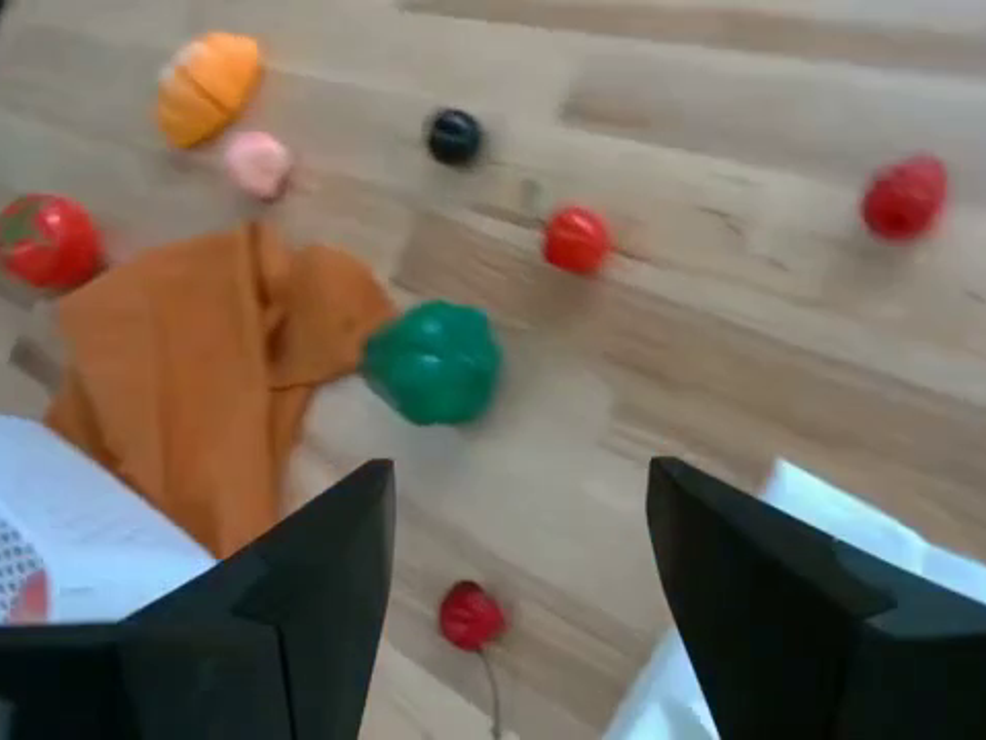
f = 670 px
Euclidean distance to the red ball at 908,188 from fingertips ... 0.172 m
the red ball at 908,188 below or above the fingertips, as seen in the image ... above
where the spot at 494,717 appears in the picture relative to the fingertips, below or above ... below
